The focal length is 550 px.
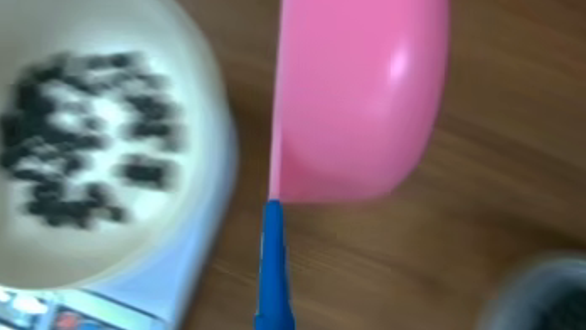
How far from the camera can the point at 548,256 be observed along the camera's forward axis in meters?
0.367

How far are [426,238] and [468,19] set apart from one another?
0.506 ft

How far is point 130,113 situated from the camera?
1.073 feet

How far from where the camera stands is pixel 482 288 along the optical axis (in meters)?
0.364

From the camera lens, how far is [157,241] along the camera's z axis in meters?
0.281

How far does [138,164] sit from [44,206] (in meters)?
0.060

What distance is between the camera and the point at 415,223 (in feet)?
1.205

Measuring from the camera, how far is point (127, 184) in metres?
0.324

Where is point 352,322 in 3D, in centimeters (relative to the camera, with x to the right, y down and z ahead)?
(3.9, 10.4, 36.0)

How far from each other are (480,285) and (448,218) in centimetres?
4.9

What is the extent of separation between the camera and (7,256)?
0.926 ft

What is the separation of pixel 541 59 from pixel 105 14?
288 millimetres

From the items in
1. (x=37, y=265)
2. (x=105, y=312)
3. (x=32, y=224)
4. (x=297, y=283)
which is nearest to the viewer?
(x=37, y=265)

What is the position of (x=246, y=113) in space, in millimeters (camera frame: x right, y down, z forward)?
(-32, -35, 371)

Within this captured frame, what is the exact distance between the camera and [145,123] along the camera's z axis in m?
0.327

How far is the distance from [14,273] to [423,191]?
25.1 centimetres

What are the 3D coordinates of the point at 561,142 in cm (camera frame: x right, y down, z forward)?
(18.2, -1.5, 37.5)

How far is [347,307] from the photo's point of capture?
1.183 feet

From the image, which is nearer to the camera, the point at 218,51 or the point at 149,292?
the point at 149,292

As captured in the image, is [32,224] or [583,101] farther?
[583,101]

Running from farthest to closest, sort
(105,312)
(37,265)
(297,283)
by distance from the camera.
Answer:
(297,283) → (105,312) → (37,265)

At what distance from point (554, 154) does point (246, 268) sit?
0.728 feet

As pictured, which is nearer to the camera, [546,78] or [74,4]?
[74,4]
